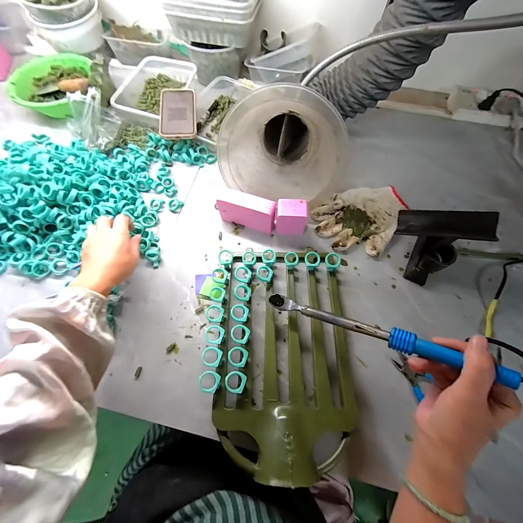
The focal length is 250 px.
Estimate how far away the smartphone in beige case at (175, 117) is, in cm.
56.3
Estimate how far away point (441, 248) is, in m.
0.377
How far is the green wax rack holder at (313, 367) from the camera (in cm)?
37.5
